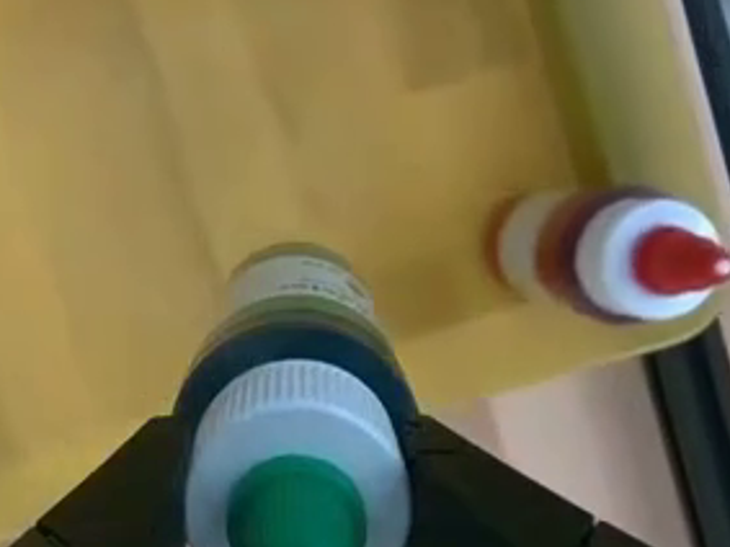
Q: How far apart are the surface at [421, 540] and the green-capped bottle near [295, 414] in real space, point to point? I need it in centimetres.
A: About 2 cm
Q: Need depth of the surface at [406, 481] from the camera. I need it in centimetres.
A: About 9 cm
Q: I want to know how far the surface at [406, 481] is from the surface at [388, 11]. I need it in centimetres.
A: About 22 cm
Q: If I'm looking through this camera, how far away is the green-capped bottle near [295, 414]? I need it in centimetres.
A: About 9 cm
